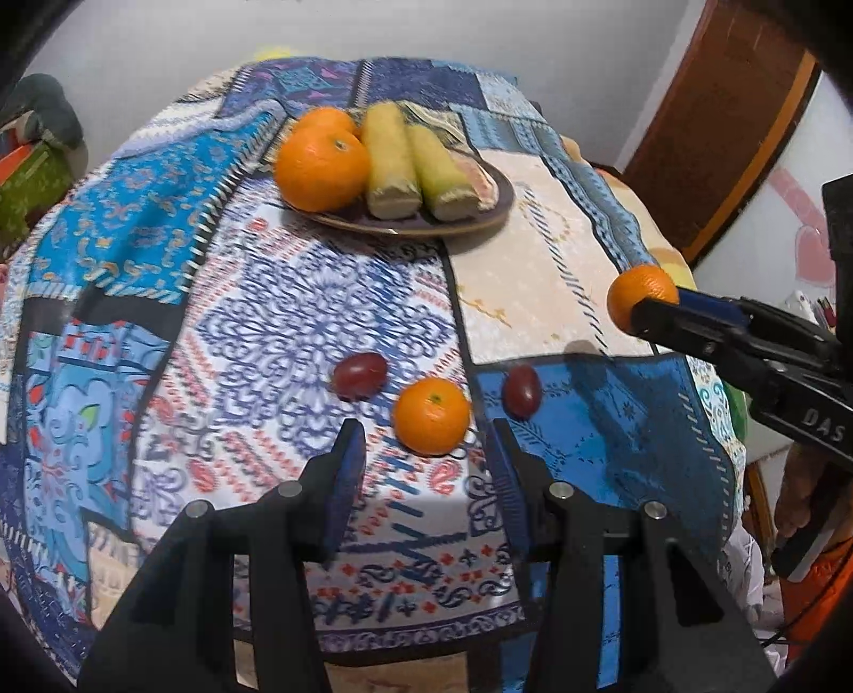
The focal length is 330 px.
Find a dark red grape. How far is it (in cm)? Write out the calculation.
Location: (360, 376)
Edge pixels: (331, 376), (386, 376)
Span in pixels = 386 - 331 = 55 px
Real span ~ 2.5 cm
Depth = focal length * real span / span in pixels = 330 * 2.5 / 55 = 15.0 cm
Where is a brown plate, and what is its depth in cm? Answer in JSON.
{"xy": [353, 217], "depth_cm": 20.2}
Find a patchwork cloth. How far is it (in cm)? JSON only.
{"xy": [179, 319], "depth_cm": 15.4}
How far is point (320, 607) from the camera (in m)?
0.089
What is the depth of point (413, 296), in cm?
19.4
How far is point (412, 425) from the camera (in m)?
0.129
